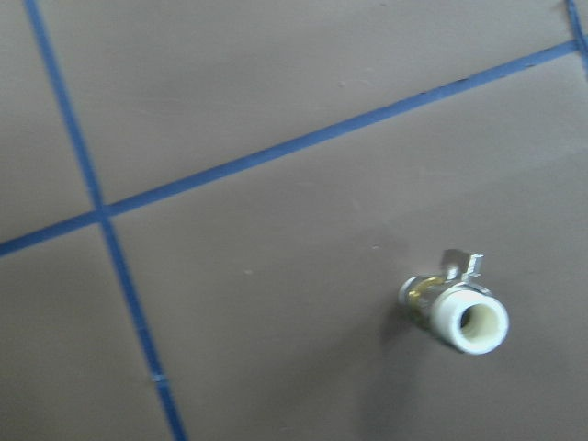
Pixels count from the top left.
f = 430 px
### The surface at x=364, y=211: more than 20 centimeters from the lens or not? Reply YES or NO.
YES.

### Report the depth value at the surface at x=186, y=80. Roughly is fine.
34 centimeters.

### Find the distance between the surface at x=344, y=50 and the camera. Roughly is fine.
34 centimeters.

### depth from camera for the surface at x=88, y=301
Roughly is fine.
33 centimeters.

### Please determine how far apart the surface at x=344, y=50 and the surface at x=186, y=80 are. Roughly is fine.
13 centimeters.

